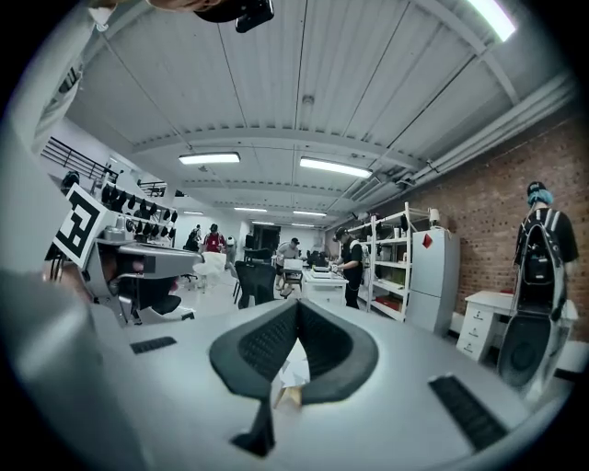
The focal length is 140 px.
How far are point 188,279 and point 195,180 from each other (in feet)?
9.50

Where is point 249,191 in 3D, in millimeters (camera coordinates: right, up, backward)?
(-1436, 1186, -3839)

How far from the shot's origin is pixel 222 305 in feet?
7.75

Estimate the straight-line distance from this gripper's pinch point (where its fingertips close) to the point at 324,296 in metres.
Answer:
1.90

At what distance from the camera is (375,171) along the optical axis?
2.54m

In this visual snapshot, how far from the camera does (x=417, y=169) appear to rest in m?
1.89

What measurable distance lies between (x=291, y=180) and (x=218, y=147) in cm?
184.8

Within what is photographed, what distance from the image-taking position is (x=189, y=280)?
3112 millimetres

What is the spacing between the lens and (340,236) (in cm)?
215.7

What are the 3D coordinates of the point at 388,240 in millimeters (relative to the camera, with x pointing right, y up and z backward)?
(1583, -144, -2211)

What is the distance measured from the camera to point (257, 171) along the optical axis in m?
3.05

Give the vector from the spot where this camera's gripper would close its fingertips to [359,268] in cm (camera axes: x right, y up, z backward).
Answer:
(93.3, -49.8, -190.2)

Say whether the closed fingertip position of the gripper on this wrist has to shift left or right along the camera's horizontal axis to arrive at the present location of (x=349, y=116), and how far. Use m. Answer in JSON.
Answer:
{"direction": "right", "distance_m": 0.650}

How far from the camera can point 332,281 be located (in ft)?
6.01

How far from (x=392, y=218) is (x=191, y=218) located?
20.394ft

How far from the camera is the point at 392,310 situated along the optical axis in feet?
6.52

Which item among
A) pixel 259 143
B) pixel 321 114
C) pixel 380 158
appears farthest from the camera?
pixel 259 143

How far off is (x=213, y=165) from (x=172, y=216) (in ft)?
5.40

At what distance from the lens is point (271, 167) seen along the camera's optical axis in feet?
9.42

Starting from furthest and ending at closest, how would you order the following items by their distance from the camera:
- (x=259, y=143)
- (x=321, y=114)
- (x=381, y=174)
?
(x=381, y=174), (x=259, y=143), (x=321, y=114)

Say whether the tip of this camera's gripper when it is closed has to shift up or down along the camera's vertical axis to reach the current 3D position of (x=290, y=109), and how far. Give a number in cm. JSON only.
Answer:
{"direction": "up", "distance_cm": 160.5}

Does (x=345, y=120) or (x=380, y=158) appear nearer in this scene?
(x=345, y=120)

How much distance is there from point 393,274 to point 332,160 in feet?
8.05

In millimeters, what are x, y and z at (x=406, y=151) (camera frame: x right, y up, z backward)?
(1798, 1365, -1796)

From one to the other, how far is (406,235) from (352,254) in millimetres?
933

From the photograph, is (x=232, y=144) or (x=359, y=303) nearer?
(x=232, y=144)
